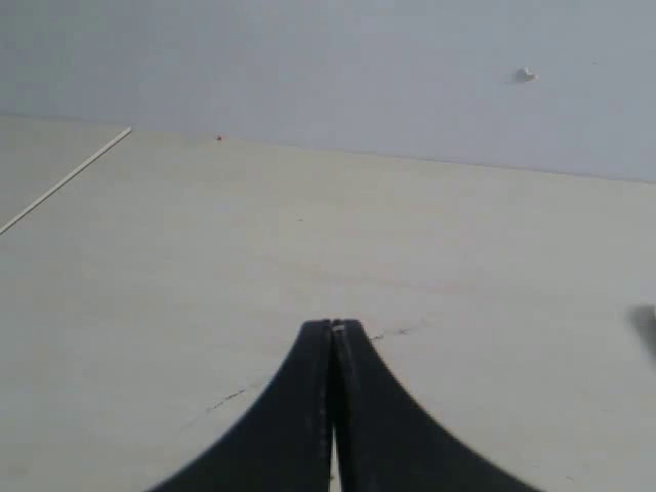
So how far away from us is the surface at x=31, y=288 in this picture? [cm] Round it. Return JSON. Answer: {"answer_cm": 42}
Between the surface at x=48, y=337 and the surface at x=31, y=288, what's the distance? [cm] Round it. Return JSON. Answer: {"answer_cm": 7}
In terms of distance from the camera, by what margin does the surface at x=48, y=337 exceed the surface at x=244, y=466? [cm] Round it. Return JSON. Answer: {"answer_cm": 31}
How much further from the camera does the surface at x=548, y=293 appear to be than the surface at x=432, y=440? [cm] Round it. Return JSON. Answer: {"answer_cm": 38}
